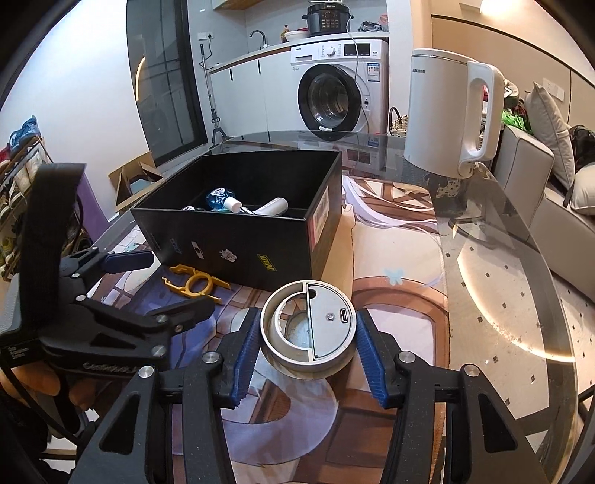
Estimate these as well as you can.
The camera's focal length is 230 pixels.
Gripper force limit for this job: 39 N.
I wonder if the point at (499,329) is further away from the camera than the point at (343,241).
Nope

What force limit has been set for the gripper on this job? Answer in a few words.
39 N

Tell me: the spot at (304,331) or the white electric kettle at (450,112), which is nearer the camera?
The spot at (304,331)

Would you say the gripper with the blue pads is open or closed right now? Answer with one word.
Closed

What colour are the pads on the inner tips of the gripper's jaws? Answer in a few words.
Blue

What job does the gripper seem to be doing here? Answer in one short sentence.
It seems to be holding a round container near an open box on the table.

